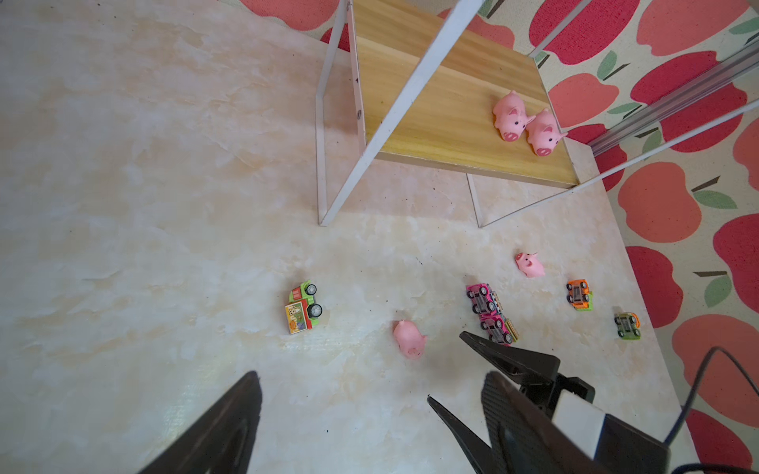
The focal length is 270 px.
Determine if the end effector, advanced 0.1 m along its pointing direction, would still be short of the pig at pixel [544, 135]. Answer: yes
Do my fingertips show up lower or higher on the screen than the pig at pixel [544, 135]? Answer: lower
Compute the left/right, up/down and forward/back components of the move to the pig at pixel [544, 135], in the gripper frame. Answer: right: 19.3 cm / up: 4.4 cm / forward: 25.2 cm
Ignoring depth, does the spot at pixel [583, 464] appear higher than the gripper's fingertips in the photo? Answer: no
